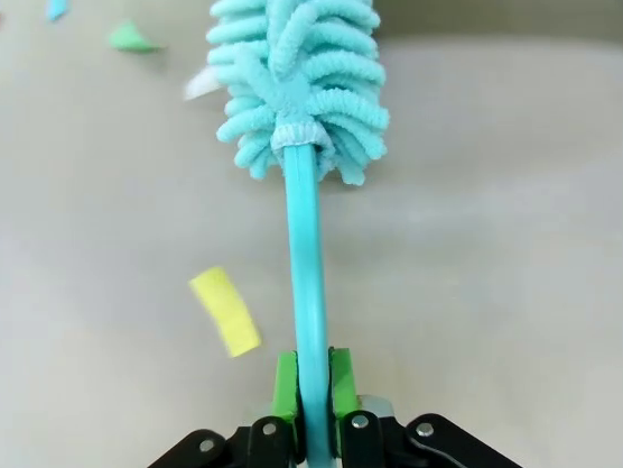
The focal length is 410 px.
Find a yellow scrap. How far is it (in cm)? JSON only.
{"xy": [224, 312], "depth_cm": 23.0}
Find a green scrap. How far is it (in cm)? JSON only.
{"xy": [130, 37], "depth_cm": 24.0}
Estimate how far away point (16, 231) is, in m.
0.269
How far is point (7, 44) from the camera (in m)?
0.277
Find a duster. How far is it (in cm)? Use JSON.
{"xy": [299, 60], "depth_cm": 12.0}
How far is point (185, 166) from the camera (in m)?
0.234
